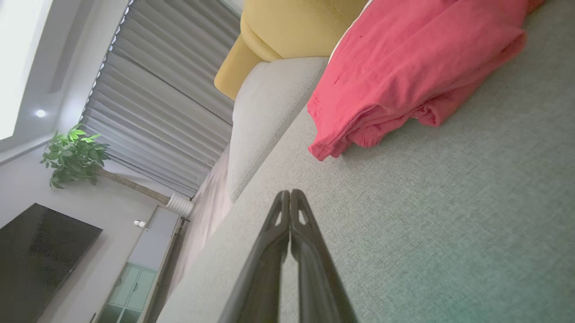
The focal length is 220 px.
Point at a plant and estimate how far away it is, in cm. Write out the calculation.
Pixel: (74, 155)
Edges: (58, 188), (87, 134)
Apparent size = √((87 - 58)² + (188 - 134)²) = 61 px
Physical size ≈ 82.5 cm
Distance from the camera = focal length · physical size / apparent size = 220 · 82.5 / 61 = 297.5 cm
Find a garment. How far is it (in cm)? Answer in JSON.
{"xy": [413, 67], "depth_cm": 13.9}
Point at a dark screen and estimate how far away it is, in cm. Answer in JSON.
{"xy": [41, 256], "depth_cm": 195.9}
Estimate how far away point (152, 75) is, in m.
3.244
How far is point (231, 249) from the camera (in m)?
0.350
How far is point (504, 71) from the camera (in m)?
0.143
